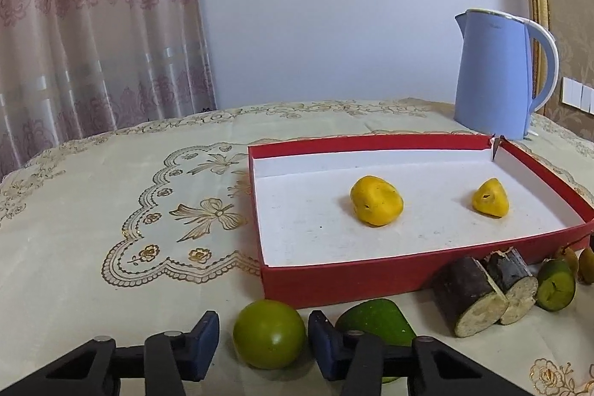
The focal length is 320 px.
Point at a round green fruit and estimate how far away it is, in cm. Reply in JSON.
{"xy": [269, 334], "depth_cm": 12.7}
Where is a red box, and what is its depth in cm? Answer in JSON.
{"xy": [352, 285], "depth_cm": 16.9}
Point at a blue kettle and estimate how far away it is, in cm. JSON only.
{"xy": [497, 73], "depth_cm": 37.3}
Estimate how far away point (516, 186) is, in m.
0.27
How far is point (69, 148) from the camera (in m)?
0.54
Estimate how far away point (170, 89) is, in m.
1.11
